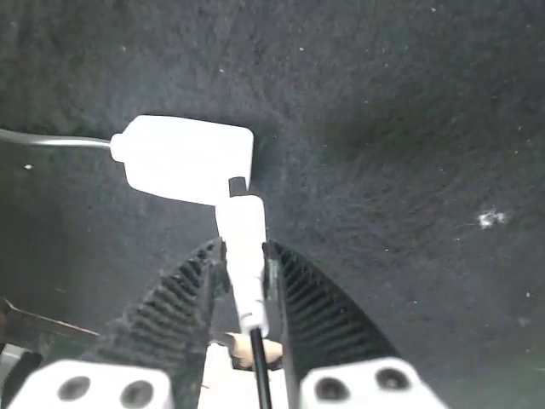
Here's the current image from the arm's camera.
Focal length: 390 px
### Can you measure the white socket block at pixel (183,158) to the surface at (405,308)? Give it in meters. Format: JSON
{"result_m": 0.153}

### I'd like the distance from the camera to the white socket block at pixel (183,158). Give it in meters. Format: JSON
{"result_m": 0.152}

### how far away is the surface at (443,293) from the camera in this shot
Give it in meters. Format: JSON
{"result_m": 0.210}

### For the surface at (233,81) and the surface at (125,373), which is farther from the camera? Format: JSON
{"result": "surface at (233,81)"}

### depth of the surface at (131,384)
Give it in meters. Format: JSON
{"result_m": 0.075}

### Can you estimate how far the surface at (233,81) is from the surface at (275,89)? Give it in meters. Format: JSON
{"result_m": 0.016}

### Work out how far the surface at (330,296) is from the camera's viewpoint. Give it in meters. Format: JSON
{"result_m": 0.102}

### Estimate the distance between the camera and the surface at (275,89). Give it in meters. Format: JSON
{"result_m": 0.148}

